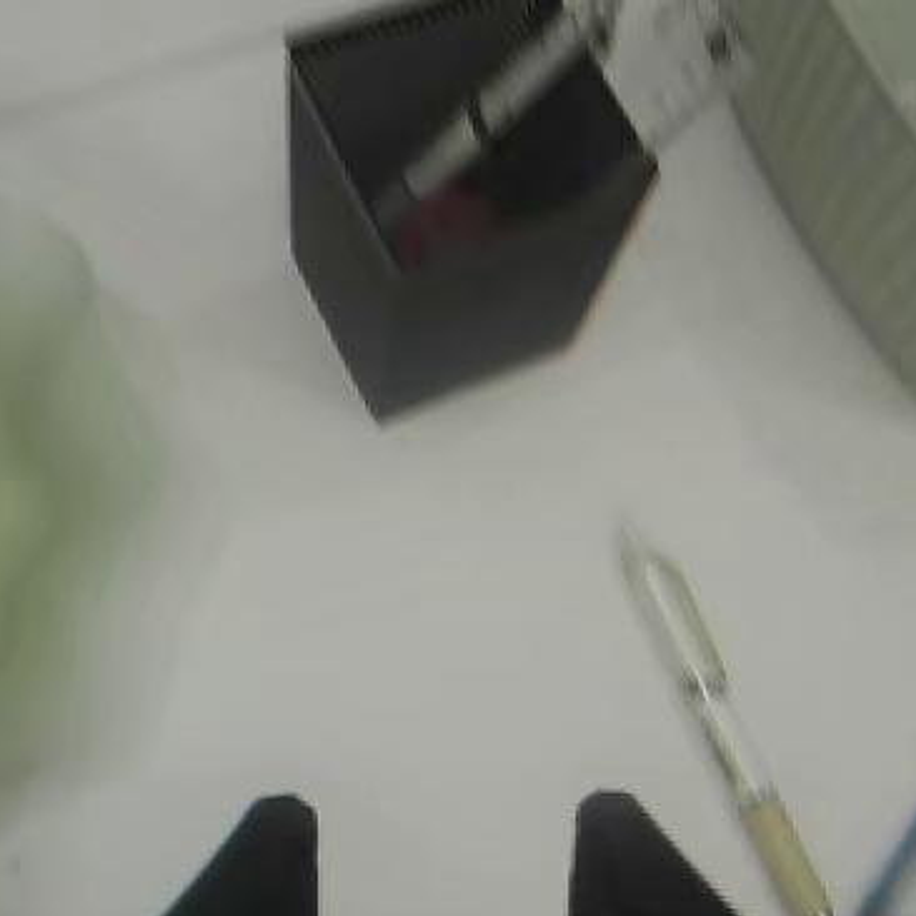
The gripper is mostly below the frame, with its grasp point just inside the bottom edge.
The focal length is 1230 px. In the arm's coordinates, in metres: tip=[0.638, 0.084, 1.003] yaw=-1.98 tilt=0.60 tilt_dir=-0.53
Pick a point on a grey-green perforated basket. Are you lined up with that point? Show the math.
Grey-green perforated basket: at (879, 106)
Going straight down, the gripper lands at: (360, 854)
Gap right in the image ≈ 0.133 m
Gap up in the image ≈ 0.201 m
Image right, in the arm's axes = (cos(yaw), sin(yaw)) = (cos(-1.98), sin(-1.98)) = (-0.398, -0.917)
Image up, in the arm's axes = (-sin(yaw), cos(yaw)) = (0.917, -0.398)
Move = gap right * image right + gap up * image up = 0.133 * (-0.398, -0.917) + 0.201 * (0.917, -0.398) = (0.131, -0.202) m
Goal = tip + move = (0.638, 0.084) + (0.131, -0.202) = (0.769, -0.118) m
Distance to move = sqrt(0.131^2 + (-0.202)^2) = 0.241 m
Lined up (within 0.02 m)? 0.241 >= 0.02, so no
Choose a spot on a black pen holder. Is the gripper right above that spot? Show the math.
Black pen holder: at (446, 301)
Going straight down, the gripper lands at: (360, 854)
Gap right in the image ≈ 0.015 m
Gap up in the image ≈ 0.138 m
Image right, in the arm's axes = (cos(yaw), sin(yaw)) = (cos(-1.98), sin(-1.98)) = (-0.398, -0.917)
Image up, in the arm's axes = (-sin(yaw), cos(yaw)) = (0.917, -0.398)
Move = gap right * image right + gap up * image up = 0.015 * (-0.398, -0.917) + 0.138 * (0.917, -0.398) = (0.121, -0.069) m
Goal = tip + move = (0.638, 0.084) + (0.121, -0.069) = (0.759, 0.015) m
Distance to move = sqrt(0.121^2 + (-0.069)^2) = 0.139 m
Lined up (within 0.02 m)? 0.139 >= 0.02, so no
